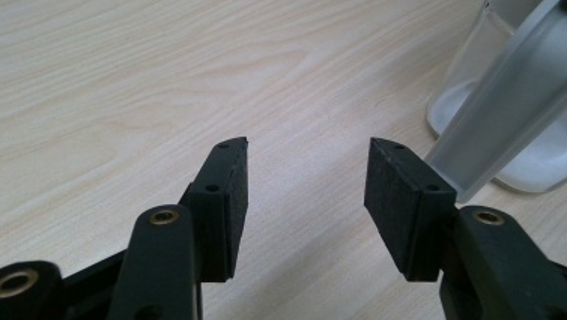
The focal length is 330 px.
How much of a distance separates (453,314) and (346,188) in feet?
0.29

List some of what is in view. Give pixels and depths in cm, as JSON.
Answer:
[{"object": "container", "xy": [524, 98], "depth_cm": 9.2}]

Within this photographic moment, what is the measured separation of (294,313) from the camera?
0.411 feet

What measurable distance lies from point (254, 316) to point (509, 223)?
0.09 meters

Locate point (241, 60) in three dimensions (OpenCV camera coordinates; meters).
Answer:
(-0.026, -0.061, 0.203)

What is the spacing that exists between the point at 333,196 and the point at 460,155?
0.06 m

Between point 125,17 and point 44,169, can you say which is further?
point 125,17

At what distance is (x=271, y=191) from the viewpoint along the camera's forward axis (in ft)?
0.51

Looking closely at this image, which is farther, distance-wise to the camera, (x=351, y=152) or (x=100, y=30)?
(x=100, y=30)

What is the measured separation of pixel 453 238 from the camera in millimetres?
73

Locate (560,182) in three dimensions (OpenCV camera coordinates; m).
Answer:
(0.121, 0.010, 0.140)

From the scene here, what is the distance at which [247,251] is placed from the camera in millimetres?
138

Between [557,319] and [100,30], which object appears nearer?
[557,319]

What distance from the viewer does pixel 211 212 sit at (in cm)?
7.8

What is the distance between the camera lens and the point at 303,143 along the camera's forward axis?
0.556ft

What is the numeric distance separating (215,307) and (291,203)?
5.4 centimetres

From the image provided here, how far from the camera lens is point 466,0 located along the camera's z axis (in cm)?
24.4

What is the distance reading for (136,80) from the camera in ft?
0.63
